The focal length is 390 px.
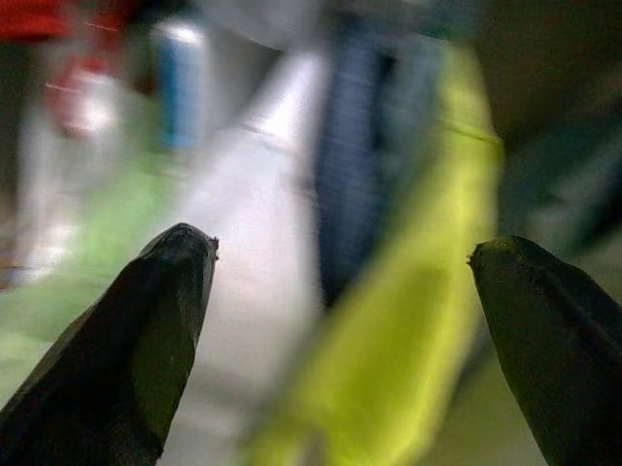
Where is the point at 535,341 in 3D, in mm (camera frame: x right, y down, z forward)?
(43, 22, 76)

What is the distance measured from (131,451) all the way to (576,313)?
77 millimetres

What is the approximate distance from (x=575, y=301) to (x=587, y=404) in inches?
0.64

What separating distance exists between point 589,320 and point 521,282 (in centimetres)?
1.8

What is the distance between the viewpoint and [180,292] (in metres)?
0.078

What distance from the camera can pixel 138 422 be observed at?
6.5 cm

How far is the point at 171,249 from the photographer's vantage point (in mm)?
81

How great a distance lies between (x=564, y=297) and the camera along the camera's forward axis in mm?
67

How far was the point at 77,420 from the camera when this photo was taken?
5.4 cm

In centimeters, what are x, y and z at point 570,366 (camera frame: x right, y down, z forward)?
(4.3, 2.3, 6.6)

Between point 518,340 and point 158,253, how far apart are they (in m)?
0.076

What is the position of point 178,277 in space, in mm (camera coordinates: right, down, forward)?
(-26, 9, 76)

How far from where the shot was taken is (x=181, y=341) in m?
0.081

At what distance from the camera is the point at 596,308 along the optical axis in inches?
2.54

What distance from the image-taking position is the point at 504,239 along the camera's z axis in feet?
0.311

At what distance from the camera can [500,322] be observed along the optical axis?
91mm

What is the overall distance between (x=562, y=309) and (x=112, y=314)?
0.247 feet
